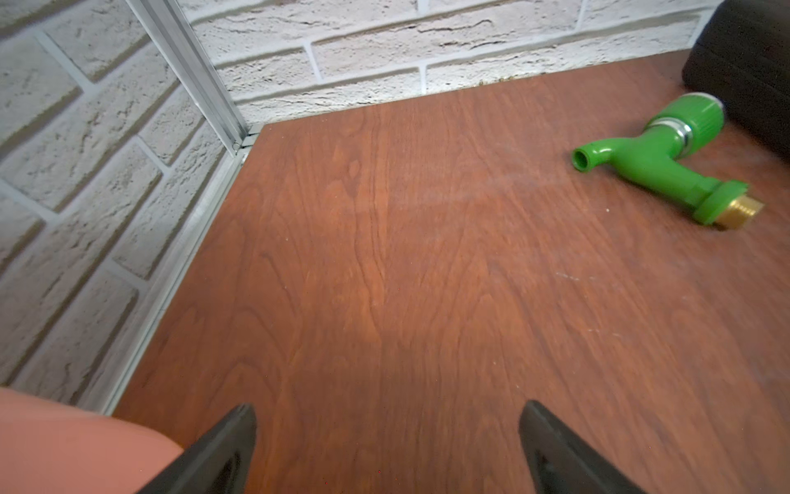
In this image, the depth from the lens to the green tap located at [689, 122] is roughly 20 centimetres.
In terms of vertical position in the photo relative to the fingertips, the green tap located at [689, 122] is further up.
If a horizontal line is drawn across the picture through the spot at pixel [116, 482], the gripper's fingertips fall above it.
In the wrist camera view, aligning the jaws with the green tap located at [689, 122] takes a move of 22 centimetres right and 8 centimetres up.
